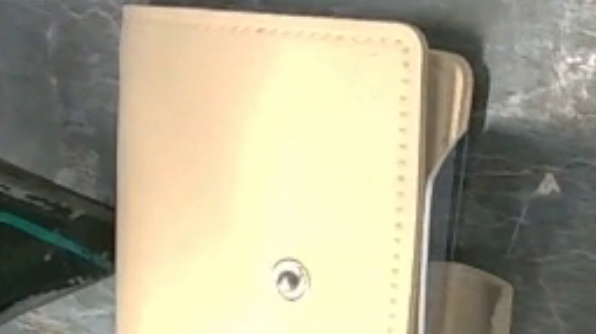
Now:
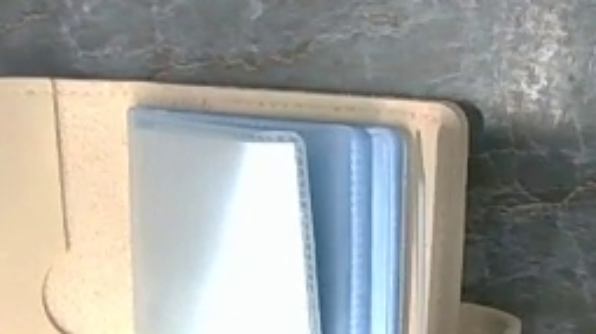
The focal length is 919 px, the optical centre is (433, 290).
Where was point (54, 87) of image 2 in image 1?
moved
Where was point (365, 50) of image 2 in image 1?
out of view
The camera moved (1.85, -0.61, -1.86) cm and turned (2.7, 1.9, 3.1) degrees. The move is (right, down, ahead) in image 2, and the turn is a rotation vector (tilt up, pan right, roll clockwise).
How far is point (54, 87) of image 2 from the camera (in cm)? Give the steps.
Same point in image 1: it moved, so can't triangulate
Estimated depth ≈ 21.0 cm
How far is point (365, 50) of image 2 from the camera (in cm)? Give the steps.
Same point in image 1: out of view, so can't triangulate
Estimated depth ≈ 18.6 cm
